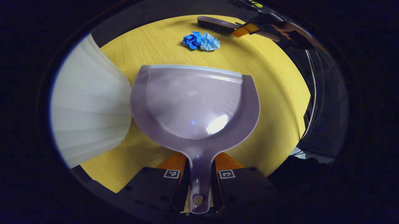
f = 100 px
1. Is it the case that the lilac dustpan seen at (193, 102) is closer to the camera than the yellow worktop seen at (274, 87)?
yes
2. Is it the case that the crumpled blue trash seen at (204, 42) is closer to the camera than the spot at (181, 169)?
no
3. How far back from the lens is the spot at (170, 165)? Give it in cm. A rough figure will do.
9 cm
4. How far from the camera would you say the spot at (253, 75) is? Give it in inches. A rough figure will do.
7 in
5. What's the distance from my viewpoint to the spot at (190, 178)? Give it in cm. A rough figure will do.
9 cm
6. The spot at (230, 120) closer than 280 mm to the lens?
yes
